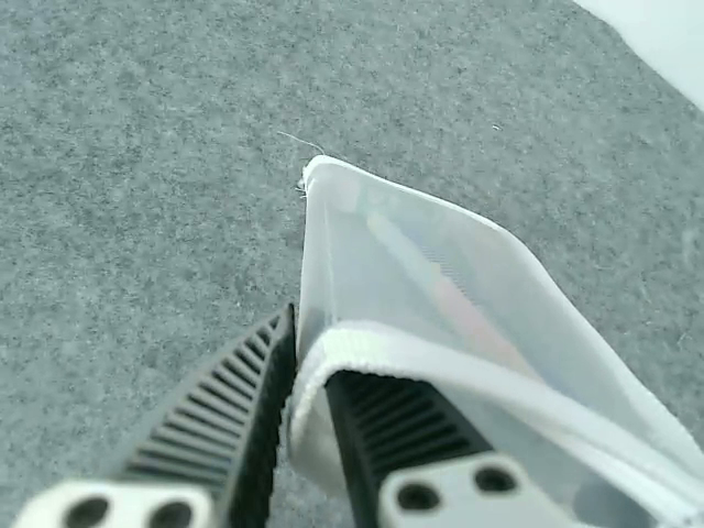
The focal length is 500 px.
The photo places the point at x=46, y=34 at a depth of 27.8 cm.
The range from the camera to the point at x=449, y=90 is 35.1 cm.
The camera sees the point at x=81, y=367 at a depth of 23.8 cm.
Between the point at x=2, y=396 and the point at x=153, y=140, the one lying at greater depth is the point at x=153, y=140.
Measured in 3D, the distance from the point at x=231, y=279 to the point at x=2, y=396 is 11.6 cm.
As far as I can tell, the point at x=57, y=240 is 24.9 cm from the camera.
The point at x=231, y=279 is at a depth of 27.3 cm.
